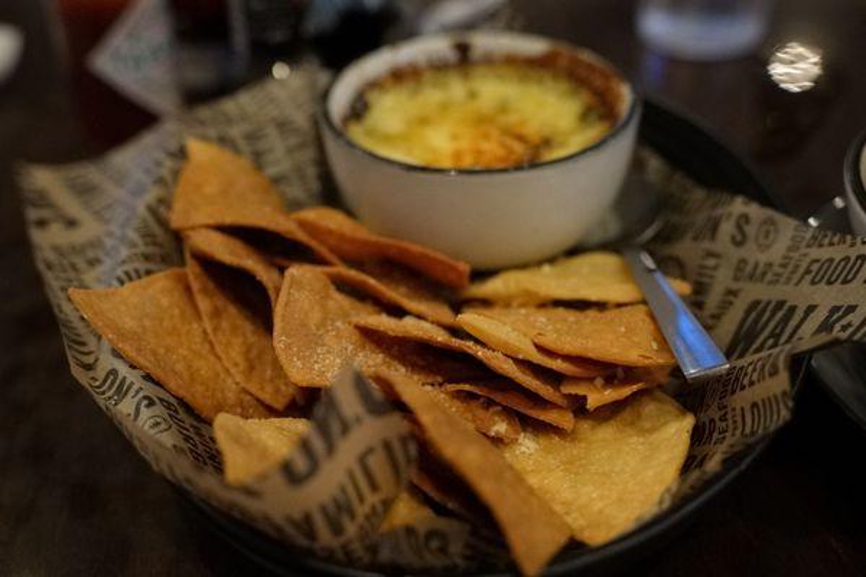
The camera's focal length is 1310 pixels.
What would you say the width of the white ceramic ramekin at [479, 196] is? Roughly is fine.
Answer: 10 cm
If I'm looking through this camera, how far away is the golden fried chip at [567, 283]? Roughly is fine.
Answer: 42 cm
Tell me the distance between the golden fried chip at [567, 283] and the melted cheese at [478, 117]. Roughly is fine.
Answer: 8 cm
I'm trying to figure out if the melted cheese or the metal utensil handle is closer to the camera. Which?
Answer: The metal utensil handle
Along the viewing direction, how far away is the white ceramic ramekin at [479, 196]? Roughly is fine.
Answer: 43 cm
how far the bowl rim at [481, 172] from the metal utensil handle at [676, 319]
Roughly is fine.
Answer: 8 cm
From the image, estimate how long the bowl rim at [481, 172] really is. Roughly is fine.
Answer: 11 cm
